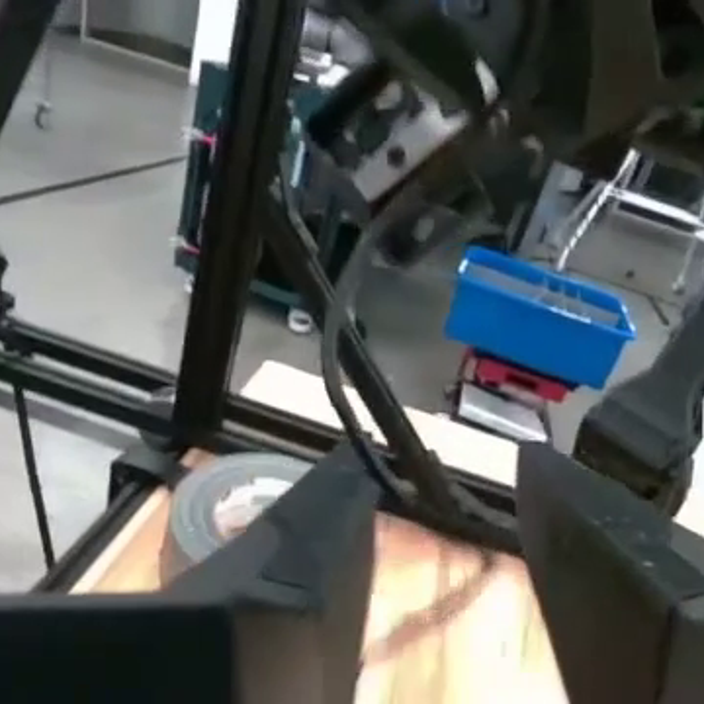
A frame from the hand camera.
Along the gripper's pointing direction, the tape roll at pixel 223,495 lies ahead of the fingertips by 0.28 meters.
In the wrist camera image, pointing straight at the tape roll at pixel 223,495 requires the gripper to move down.
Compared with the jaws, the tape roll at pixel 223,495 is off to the left.
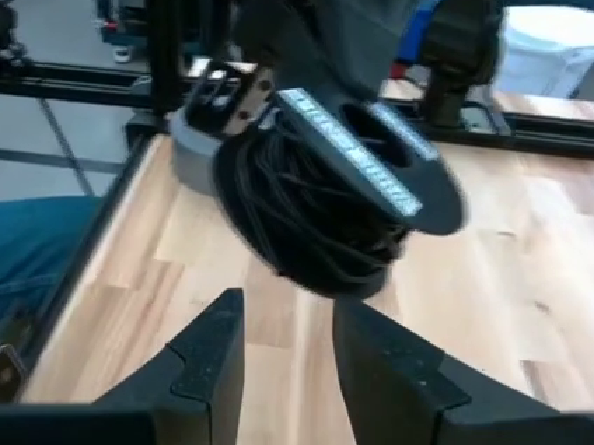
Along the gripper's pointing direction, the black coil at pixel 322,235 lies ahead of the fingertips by 0.01 meters.
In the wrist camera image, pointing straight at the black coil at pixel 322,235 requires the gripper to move up.
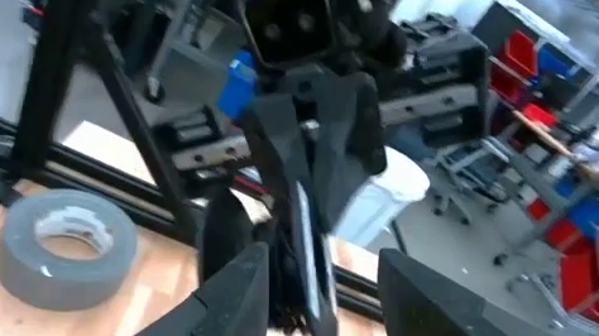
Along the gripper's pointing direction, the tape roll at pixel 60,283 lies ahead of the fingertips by 0.24 meters.
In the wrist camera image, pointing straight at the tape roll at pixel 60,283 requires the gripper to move down.
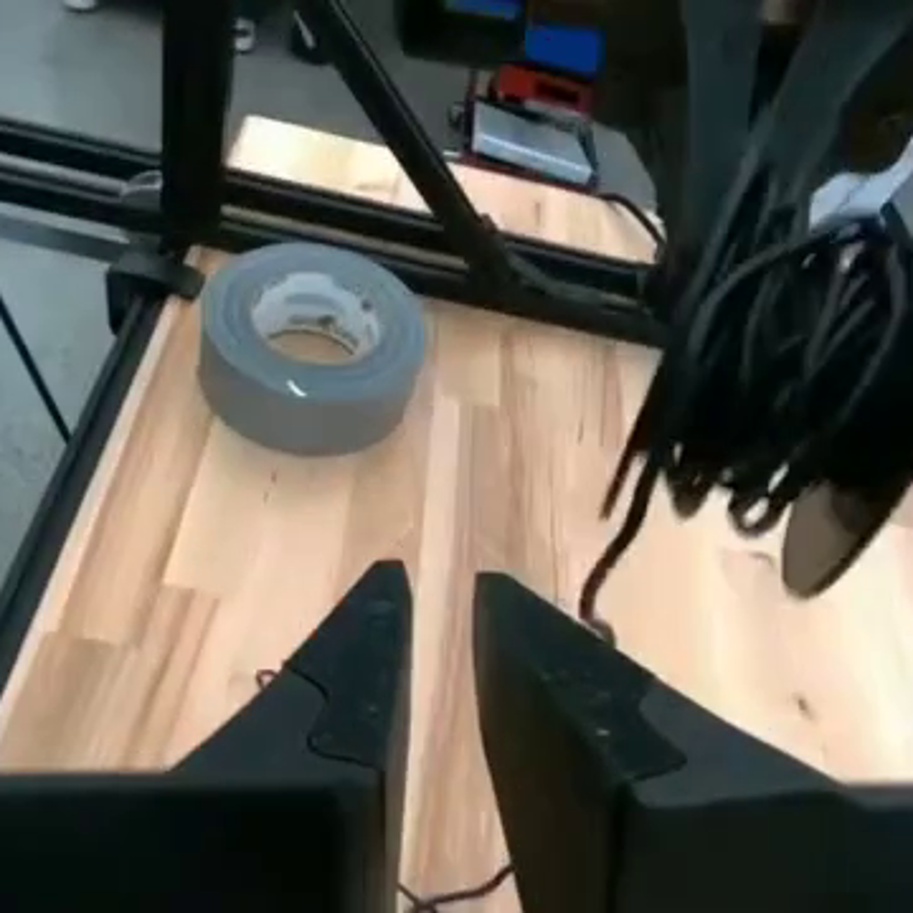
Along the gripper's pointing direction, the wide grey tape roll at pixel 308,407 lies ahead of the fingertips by 0.34 meters.
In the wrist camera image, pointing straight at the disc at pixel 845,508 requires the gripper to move up.
